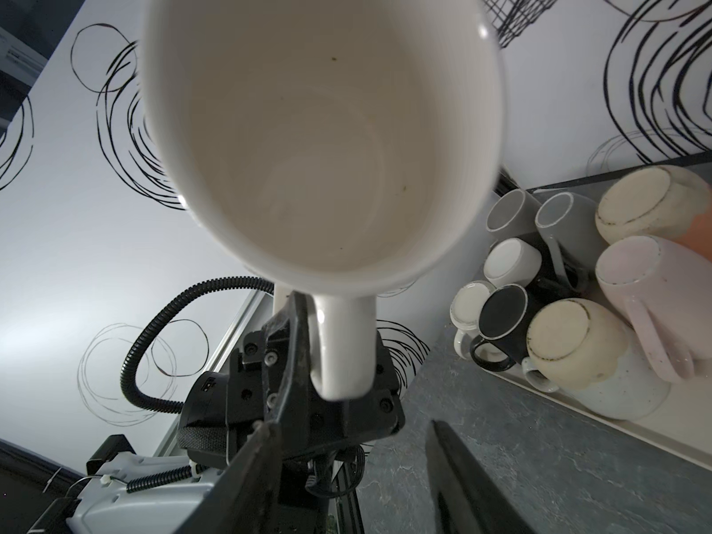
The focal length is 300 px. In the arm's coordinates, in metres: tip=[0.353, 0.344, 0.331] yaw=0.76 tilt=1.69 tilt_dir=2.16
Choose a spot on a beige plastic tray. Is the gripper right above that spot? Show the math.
Beige plastic tray: pixel (705, 436)
Spot straight below the gripper: below the picture
Offset right in the picture: about 0.072 m
Offset up in the picture: about 0.125 m
Picture right, in the arm's axes = (cos(yaw), sin(yaw)) = (cos(0.76), sin(0.76)) = (0.725, 0.689)
Picture up, in the arm's axes = (-sin(yaw), cos(yaw)) = (-0.689, 0.725)
Move = offset right * picture right + offset up * picture up = 0.072 * (0.725, 0.689) + 0.125 * (-0.689, 0.725) = (-0.034, 0.140) m
New position = tip + move = (0.353, 0.344) + (-0.034, 0.140) = (0.319, 0.484) m
Length of the move = sqrt((-0.034)^2 + 0.140^2) = 0.144 m
Lined up (within 0.02 m)? 0.144 >= 0.02, so no
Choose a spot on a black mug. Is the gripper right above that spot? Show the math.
Black mug: pixel (512, 306)
Spot straight below the gripper: below the picture
Offset right in the picture: about 0.060 m
Offset up in the picture: about 0.273 m
Picture right, in the arm's axes = (cos(yaw), sin(yaw)) = (cos(0.76), sin(0.76)) = (0.725, 0.689)
Picture up, in the arm's axes = (-sin(yaw), cos(yaw)) = (-0.689, 0.725)
Move = offset right * picture right + offset up * picture up = 0.060 * (0.725, 0.689) + 0.273 * (-0.689, 0.725) = (-0.145, 0.239) m
New position = tip + move = (0.353, 0.344) + (-0.145, 0.239) = (0.208, 0.583) m
Length of the move = sqrt((-0.145)^2 + 0.239^2) = 0.280 m
Lined up (within 0.02 m)? 0.280 >= 0.02, so no
